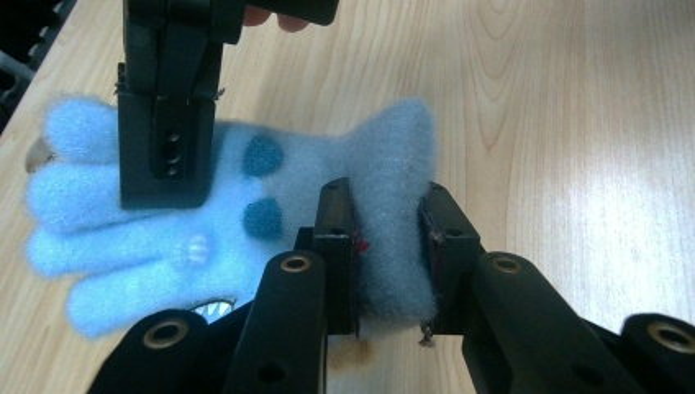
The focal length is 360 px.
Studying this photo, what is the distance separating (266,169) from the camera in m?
0.13

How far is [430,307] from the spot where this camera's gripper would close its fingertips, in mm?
41

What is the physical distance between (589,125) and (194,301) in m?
0.20

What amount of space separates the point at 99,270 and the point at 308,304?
3.76 inches

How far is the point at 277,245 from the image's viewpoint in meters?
0.11

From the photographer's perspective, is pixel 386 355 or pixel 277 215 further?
pixel 386 355

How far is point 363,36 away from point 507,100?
111mm

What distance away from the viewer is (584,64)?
19.3 cm

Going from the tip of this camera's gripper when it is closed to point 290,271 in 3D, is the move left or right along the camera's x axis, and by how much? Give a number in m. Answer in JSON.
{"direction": "left", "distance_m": 0.021}

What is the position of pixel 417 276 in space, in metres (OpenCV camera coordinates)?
(0.016, 0.018, 0.078)

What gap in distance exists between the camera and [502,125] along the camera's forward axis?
0.19 meters

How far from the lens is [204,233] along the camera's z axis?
0.421ft

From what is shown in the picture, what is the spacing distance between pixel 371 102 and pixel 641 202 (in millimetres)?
150

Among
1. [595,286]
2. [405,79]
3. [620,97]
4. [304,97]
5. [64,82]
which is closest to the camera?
[595,286]

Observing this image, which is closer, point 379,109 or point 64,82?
point 379,109

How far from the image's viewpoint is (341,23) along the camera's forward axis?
26.1cm

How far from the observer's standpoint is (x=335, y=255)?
0.244 feet

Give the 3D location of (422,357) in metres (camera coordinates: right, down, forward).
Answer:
(0.036, 0.075, 0.165)

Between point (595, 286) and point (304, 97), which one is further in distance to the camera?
point (304, 97)

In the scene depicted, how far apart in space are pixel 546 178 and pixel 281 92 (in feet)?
0.59

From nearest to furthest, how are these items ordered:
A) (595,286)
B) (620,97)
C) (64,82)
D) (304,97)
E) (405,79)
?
(595,286) → (620,97) → (405,79) → (304,97) → (64,82)

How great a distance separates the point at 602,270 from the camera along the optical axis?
155 millimetres

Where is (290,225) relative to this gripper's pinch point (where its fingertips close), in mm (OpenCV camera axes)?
(-28, 3, 1)

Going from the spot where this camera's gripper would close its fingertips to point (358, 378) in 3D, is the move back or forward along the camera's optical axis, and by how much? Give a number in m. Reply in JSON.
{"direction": "forward", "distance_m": 0.058}

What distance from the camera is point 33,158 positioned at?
1.097ft

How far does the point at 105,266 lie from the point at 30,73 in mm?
1692

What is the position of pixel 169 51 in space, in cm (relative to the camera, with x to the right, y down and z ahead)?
(-4.9, -4.0, 9.8)
